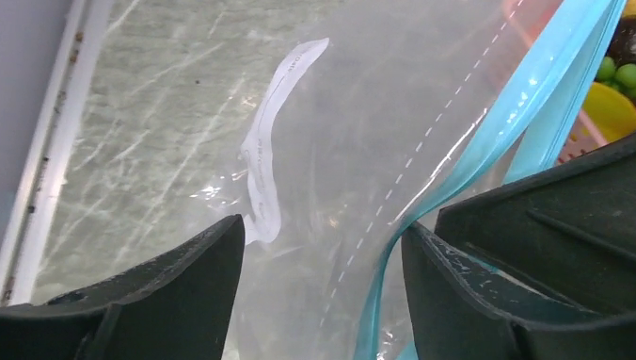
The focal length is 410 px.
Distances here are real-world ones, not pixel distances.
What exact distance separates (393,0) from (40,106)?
344 millimetres

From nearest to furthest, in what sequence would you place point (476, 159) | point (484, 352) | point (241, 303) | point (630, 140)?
point (484, 352), point (630, 140), point (476, 159), point (241, 303)

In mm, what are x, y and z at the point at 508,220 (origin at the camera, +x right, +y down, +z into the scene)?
(69, 15, 142)

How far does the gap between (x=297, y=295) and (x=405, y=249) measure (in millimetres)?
209

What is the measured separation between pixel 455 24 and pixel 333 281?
263 mm

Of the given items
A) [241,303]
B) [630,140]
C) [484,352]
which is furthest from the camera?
[241,303]

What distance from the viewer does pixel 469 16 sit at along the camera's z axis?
0.38 meters

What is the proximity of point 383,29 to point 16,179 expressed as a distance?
0.36 m

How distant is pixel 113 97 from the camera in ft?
1.19

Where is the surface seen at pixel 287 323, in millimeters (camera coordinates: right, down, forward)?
(-24, 115, 328)

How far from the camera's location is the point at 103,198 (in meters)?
0.35

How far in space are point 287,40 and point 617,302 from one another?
1.067 feet

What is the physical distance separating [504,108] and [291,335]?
256mm

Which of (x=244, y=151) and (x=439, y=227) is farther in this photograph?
(x=244, y=151)

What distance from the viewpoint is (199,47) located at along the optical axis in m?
0.37

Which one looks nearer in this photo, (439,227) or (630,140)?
(630,140)

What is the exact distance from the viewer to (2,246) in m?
0.36

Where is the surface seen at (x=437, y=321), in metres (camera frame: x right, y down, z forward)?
(0.029, 0.034, 0.097)

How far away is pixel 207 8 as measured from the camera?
0.38 metres

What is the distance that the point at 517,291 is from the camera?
0.261 ft

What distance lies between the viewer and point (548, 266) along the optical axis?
0.442ft

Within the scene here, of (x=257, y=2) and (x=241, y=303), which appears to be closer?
(x=241, y=303)

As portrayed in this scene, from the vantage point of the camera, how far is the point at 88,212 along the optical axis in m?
0.34
